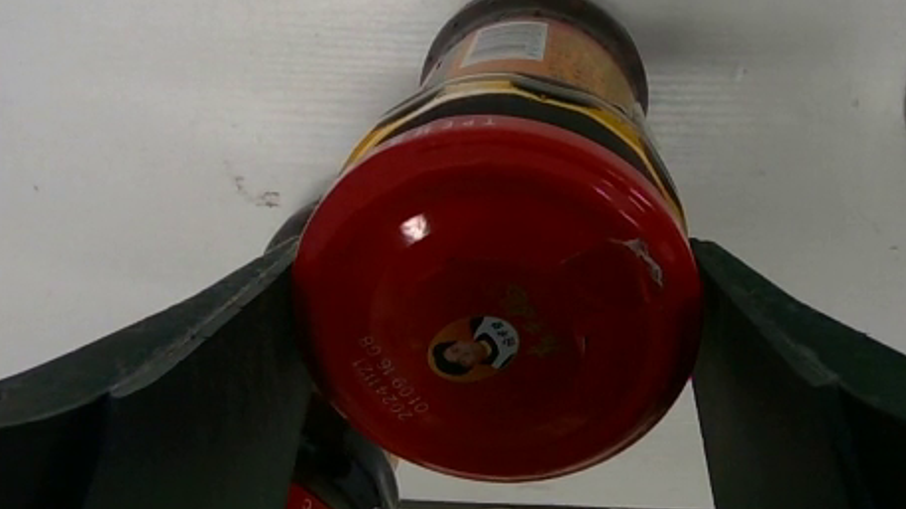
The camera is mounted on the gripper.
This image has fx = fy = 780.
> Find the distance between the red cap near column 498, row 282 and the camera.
11.7 cm.
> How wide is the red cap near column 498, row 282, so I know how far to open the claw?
6.2 cm.
